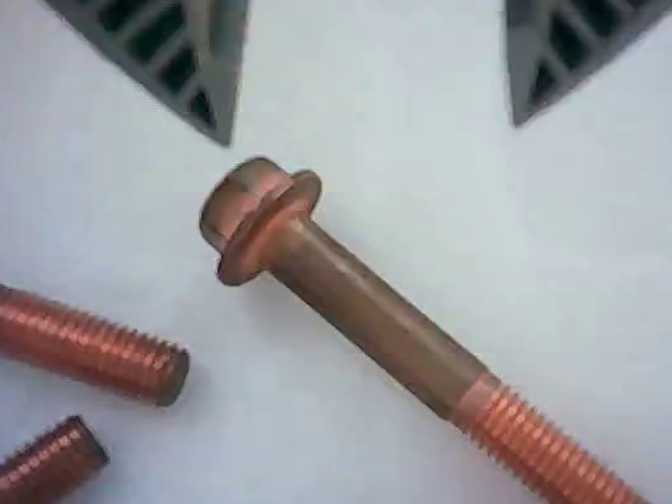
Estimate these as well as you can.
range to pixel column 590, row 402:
9.3 inches
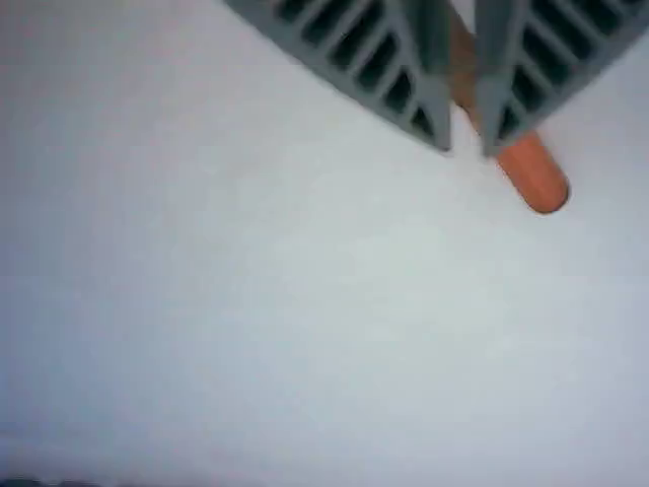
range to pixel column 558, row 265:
8.6 inches
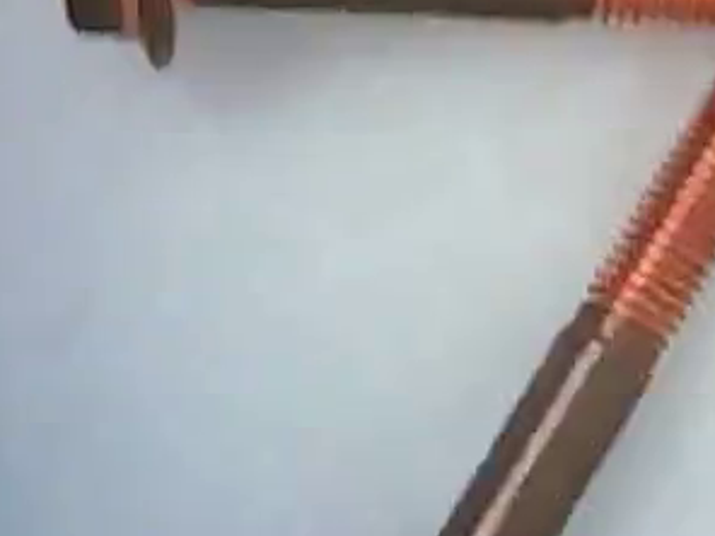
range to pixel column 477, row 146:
8.3 inches
